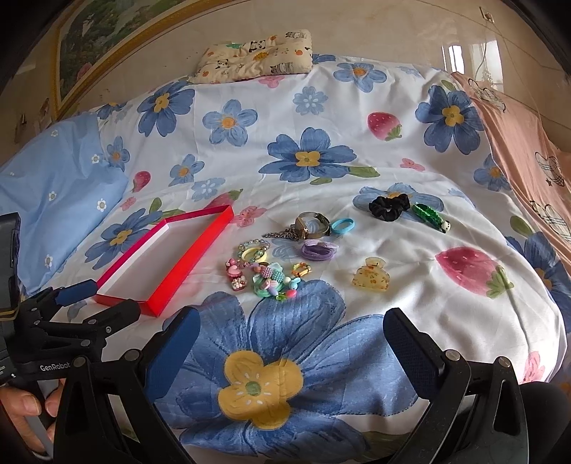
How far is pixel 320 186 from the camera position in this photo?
48.3 cm

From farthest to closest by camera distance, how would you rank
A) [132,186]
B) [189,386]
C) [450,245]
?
[132,186]
[450,245]
[189,386]

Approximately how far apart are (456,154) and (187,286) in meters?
0.775

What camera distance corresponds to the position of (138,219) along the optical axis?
0.575 meters

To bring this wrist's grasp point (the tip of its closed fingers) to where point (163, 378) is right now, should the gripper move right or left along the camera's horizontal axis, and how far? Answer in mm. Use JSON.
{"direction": "left", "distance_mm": 51}

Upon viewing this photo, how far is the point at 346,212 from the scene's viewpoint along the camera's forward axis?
1.234 feet

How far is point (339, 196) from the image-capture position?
43.6 centimetres

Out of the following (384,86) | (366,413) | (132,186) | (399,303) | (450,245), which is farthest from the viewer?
(132,186)

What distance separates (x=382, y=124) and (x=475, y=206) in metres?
0.390

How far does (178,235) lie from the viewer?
45.3 centimetres

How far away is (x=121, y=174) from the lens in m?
0.717

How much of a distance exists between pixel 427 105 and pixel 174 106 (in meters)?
0.880

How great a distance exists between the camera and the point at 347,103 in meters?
0.592

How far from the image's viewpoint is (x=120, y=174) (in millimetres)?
714

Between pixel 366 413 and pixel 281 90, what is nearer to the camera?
pixel 366 413

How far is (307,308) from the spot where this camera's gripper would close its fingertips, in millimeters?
103

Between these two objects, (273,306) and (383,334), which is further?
(273,306)

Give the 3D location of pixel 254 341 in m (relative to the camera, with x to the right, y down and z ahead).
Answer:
(-0.034, 0.094, 0.198)

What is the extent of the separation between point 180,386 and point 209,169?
0.670m

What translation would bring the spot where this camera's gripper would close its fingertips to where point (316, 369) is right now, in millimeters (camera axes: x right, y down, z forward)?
(22, 72, 39)

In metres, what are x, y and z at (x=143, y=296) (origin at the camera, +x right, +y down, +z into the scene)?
(-0.235, 0.083, 0.291)

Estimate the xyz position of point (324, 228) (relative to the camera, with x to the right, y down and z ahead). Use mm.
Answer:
(59, -28, 366)

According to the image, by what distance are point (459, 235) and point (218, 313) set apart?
1.199 ft

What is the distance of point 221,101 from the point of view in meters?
0.604

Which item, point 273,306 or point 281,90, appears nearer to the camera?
point 273,306

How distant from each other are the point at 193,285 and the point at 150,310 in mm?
75

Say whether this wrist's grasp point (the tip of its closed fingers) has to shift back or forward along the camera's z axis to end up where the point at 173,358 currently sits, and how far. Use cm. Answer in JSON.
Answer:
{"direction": "back", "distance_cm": 5.3}
